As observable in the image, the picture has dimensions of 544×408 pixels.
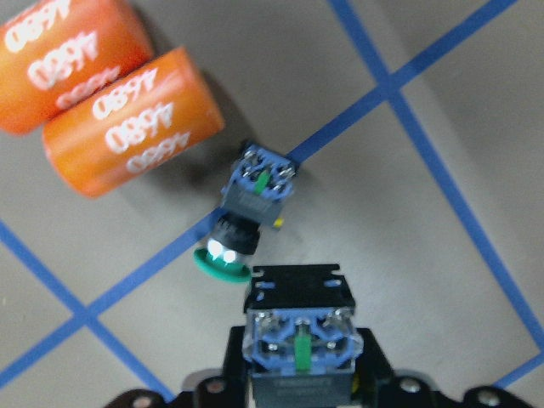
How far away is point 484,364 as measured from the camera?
0.998 feet

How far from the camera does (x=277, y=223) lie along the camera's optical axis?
241mm

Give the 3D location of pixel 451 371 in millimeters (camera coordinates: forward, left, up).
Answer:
(304, -136, -130)

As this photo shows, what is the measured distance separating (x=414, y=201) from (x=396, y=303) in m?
0.08

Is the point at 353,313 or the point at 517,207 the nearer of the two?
the point at 353,313

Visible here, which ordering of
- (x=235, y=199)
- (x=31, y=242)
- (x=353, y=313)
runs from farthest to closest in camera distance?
(x=31, y=242)
(x=235, y=199)
(x=353, y=313)

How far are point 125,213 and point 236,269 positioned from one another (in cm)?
8.1

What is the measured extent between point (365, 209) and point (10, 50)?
0.21m

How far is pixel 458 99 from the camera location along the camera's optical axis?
246 mm

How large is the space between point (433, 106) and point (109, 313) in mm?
255

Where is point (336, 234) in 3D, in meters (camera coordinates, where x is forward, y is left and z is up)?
(0.267, -0.041, -0.021)

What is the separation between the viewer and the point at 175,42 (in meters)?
0.23

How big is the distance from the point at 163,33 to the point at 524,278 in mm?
296

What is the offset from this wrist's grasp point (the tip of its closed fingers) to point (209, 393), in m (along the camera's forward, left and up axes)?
(-0.053, 0.030, 0.006)

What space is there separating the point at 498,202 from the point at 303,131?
0.14 m

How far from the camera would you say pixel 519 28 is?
0.24 metres

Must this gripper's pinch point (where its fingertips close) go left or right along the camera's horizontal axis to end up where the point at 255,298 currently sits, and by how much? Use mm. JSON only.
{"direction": "left", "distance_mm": 19}

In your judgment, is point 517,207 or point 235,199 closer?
point 235,199

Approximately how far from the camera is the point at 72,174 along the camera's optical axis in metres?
0.20

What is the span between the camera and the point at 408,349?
11.64 inches

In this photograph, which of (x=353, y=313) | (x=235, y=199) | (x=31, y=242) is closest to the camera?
(x=353, y=313)

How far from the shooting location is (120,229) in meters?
0.25

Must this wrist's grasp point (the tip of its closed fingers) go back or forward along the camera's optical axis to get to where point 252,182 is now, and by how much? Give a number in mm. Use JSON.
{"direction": "forward", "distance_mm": 67}

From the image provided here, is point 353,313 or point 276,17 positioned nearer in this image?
point 353,313

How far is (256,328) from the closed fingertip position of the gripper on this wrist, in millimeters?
39

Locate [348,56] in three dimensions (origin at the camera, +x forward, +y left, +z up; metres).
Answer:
(0.237, -0.044, 0.089)

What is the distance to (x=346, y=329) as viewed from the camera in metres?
0.13
